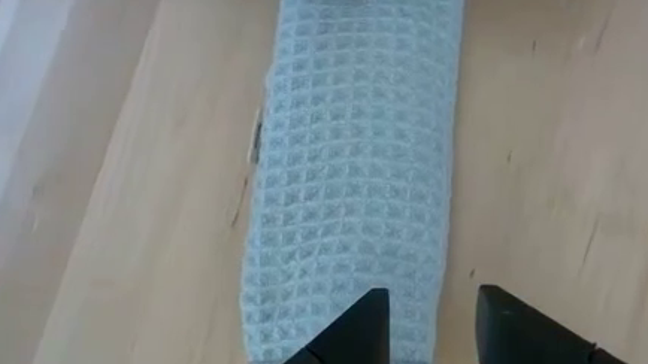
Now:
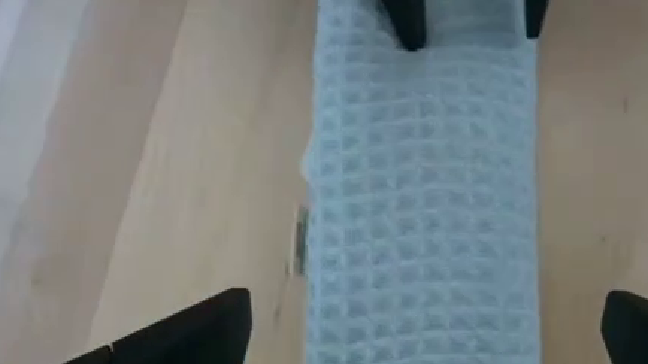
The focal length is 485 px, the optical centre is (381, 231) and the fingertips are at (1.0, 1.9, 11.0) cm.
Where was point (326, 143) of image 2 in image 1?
[282, 50]
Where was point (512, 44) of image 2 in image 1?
out of view
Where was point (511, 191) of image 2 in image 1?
[428, 92]
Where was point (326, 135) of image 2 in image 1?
[282, 43]
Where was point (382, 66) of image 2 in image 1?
out of view
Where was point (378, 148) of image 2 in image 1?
[322, 54]
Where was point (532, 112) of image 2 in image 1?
[456, 39]
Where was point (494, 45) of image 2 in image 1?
out of view
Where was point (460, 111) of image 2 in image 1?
[390, 29]
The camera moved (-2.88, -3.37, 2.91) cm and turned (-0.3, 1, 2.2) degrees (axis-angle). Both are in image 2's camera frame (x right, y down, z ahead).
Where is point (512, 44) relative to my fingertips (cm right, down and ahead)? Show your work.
Match in image 1: out of view, so can't triangulate
Depth by eye ≈ 15.8 cm
Right of the camera = (x - centre x) · depth / focal length = (512 - 381) · 15.8 / 485 = 4.3 cm
Down from the camera = (y - centre y) · depth / focal length = (44 - 231) · 15.8 / 485 = -6.1 cm
From the fingertips = (right, down, depth) - fingertips = (4.3, -6.1, 15.8) - (1.0, 1.9, 11.0) = (3.3, -8.0, 4.8) cm
Between the fingers? no
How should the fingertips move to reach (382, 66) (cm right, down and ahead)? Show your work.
Match in image 1: out of view, so can't triangulate
Depth by eye ≈ 15.9 cm
Right of the camera = (x - centre x) · depth / focal length = (382 - 381) · 15.9 / 485 = 0.0 cm
Down from the camera = (y - centre y) · depth / focal length = (66 - 231) · 15.9 / 485 = -5.4 cm
From the fingertips = (right, down, depth) - fingertips = (0.0, -5.4, 15.9) - (1.0, 1.9, 11.0) = (-1.0, -7.3, 4.9) cm
Between the fingers? no
